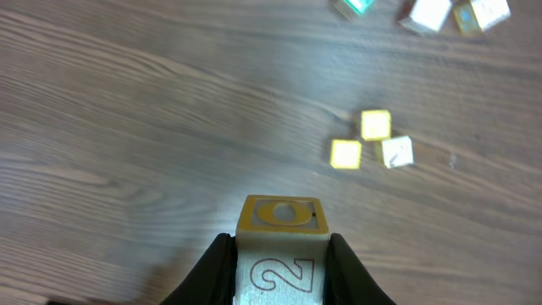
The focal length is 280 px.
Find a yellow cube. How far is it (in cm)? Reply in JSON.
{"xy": [345, 160], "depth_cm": 30.8}
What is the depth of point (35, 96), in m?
0.316
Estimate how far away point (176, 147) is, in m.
0.334
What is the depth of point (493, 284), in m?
0.387
